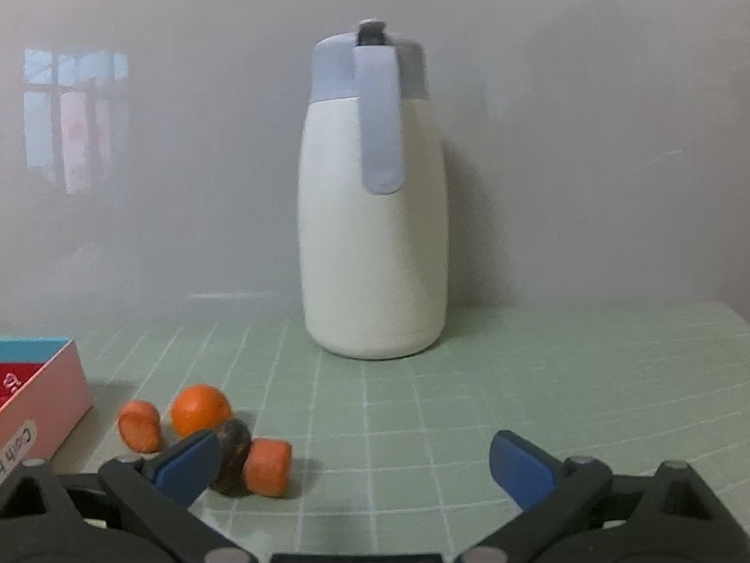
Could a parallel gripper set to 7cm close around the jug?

nope

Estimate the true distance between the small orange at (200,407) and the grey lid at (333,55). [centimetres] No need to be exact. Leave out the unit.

27

